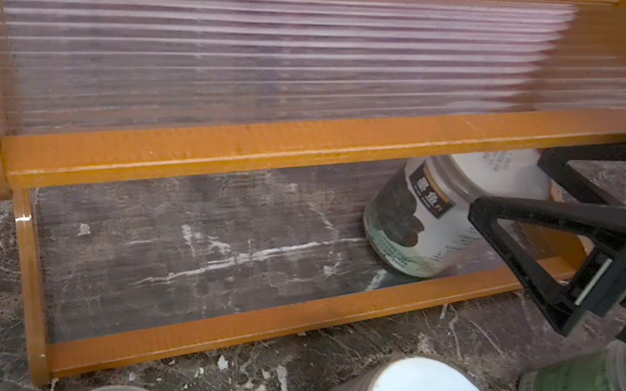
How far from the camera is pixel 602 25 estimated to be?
414 millimetres

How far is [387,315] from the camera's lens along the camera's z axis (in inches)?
14.68

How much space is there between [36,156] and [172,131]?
58 millimetres

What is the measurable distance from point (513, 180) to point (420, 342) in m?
0.135

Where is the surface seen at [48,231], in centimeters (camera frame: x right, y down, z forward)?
(-19.8, 2.3, 28.5)

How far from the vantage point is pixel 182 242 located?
32.9 centimetres

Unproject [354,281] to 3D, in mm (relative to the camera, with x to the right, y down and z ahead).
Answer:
(32, 69, 380)

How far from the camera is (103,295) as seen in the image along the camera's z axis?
0.913ft

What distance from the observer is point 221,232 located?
0.350 meters

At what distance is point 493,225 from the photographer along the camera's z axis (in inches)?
11.00

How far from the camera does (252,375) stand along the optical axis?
29.9 centimetres

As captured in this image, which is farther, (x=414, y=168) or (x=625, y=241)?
(x=414, y=168)

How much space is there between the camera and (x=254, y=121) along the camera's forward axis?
0.212 meters

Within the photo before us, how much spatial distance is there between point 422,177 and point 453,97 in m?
0.071

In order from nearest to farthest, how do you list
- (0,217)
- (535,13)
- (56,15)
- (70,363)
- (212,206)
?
(56,15)
(70,363)
(0,217)
(212,206)
(535,13)

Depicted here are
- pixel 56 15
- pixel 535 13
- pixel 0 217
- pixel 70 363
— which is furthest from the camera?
pixel 535 13

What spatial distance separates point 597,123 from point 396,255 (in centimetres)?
13.8

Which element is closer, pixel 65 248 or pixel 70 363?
pixel 70 363

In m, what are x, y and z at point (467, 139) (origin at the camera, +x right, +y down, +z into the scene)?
(0.076, -0.025, 0.264)

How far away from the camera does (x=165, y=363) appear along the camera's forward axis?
0.899 feet

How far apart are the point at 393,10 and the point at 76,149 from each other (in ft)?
0.740

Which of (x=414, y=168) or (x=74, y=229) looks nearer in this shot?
(x=74, y=229)

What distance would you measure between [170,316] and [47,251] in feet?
0.339
